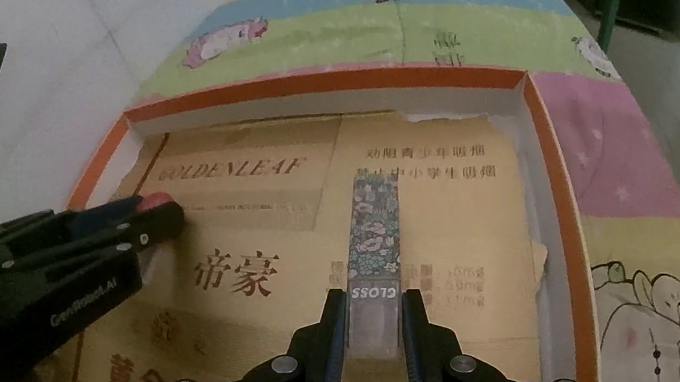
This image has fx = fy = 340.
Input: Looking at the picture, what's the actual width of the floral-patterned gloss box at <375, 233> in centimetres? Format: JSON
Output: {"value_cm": 1.9}
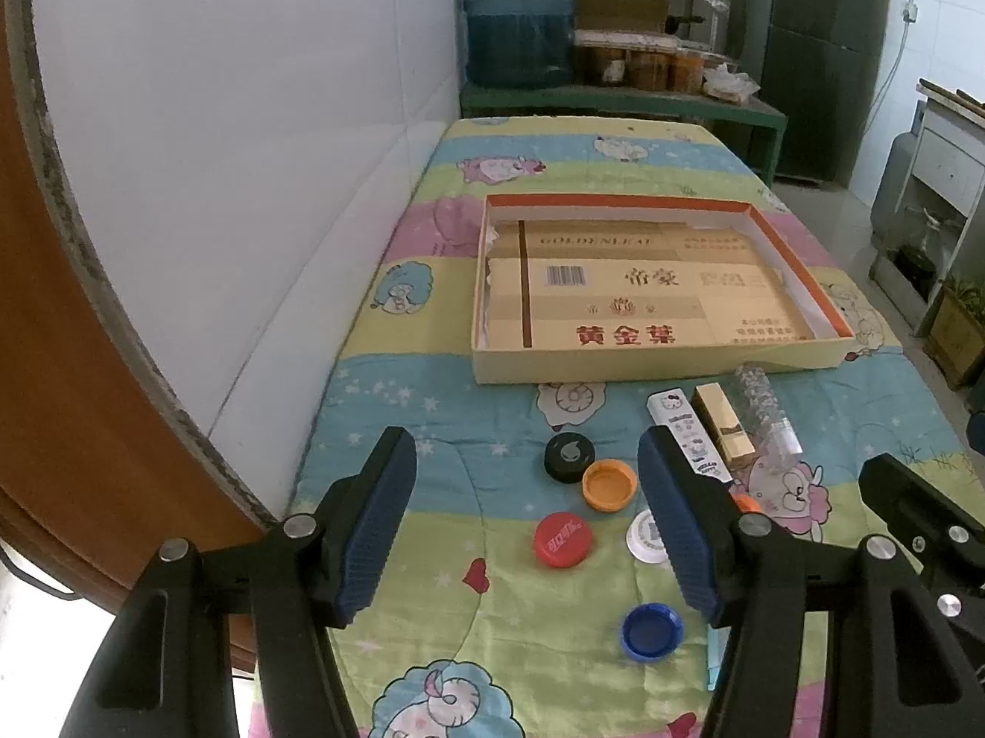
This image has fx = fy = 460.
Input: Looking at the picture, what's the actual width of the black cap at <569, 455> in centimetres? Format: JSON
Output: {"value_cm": 2.9}
